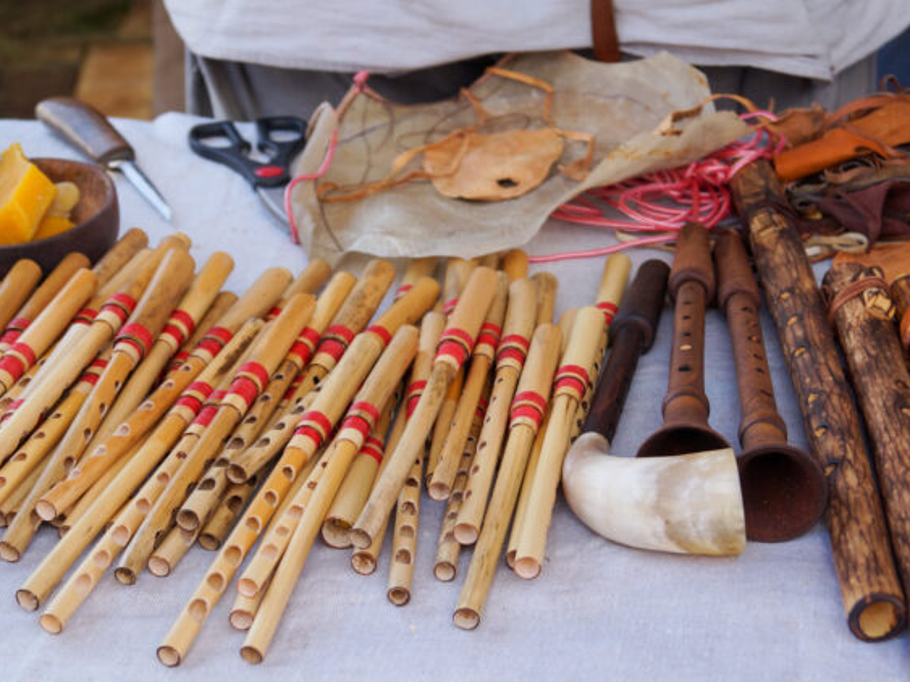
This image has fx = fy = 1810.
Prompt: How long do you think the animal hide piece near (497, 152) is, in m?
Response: 0.40 m

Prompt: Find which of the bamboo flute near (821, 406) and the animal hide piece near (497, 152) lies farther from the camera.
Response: the animal hide piece

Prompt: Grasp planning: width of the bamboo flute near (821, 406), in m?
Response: 0.04 m

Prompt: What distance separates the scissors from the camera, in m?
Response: 1.71 m

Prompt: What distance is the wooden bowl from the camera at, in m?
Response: 1.43 m

